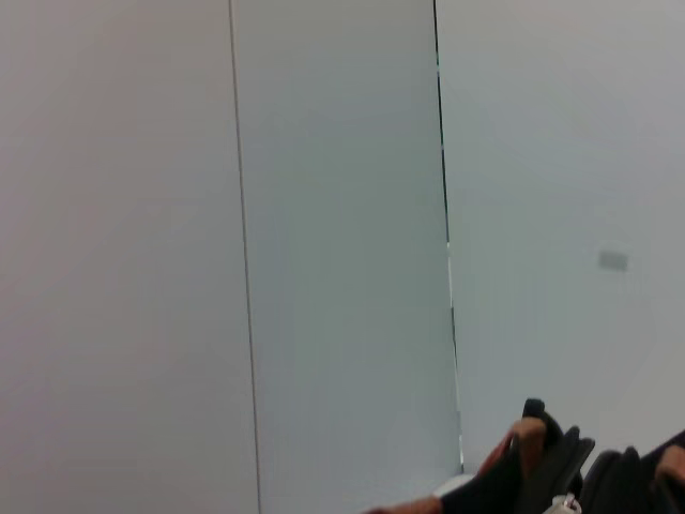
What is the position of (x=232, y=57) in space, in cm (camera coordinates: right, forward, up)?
(-8.7, 55.7, 17.2)

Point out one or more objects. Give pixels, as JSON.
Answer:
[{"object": "bag", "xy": [539, 475]}]

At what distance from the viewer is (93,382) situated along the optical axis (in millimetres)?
428

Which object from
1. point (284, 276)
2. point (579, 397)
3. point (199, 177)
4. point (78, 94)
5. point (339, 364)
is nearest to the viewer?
point (78, 94)

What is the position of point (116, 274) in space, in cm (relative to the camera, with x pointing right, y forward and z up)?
(-14.9, 44.6, -1.0)

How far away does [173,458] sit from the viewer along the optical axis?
0.48 metres

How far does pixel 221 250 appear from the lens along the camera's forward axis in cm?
52.6

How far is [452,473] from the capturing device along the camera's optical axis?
0.86 m

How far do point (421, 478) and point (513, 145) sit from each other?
43.5 cm

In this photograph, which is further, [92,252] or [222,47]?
[222,47]

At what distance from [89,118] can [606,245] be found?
0.60m

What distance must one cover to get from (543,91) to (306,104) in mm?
350

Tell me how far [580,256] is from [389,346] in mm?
265

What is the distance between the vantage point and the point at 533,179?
83.3cm

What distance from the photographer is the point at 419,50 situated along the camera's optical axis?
87.0cm

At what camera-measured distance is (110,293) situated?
1.451ft

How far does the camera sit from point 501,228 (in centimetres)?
85.7

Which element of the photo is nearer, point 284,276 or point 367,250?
point 284,276
